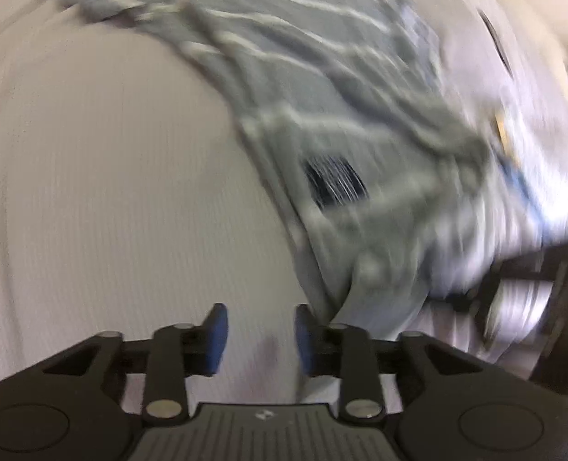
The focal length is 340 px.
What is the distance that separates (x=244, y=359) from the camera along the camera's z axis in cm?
20.3

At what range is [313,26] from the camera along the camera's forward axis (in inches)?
14.45

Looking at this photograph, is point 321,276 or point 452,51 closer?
point 321,276

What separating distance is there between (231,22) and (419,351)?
34.3cm

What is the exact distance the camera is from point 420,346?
0.083 meters

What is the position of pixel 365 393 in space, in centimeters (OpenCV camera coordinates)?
(1.7, 3.4, 6.4)

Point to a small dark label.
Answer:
[335,180]

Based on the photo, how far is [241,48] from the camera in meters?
0.288

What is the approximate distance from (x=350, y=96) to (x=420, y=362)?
0.324 m

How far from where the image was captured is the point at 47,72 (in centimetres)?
19.4

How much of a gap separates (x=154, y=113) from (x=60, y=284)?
0.450 ft

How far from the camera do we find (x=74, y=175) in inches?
7.37

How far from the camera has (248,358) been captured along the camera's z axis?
20.5 cm

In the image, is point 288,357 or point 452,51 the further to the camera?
point 452,51

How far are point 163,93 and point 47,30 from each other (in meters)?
0.134

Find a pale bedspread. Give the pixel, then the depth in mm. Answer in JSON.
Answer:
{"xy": [89, 194], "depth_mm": 189}

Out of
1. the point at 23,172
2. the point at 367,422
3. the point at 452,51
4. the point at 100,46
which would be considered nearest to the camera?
the point at 367,422

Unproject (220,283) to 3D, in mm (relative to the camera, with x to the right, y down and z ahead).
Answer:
(-40, 33, 212)

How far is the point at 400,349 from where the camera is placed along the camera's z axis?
8.6 cm
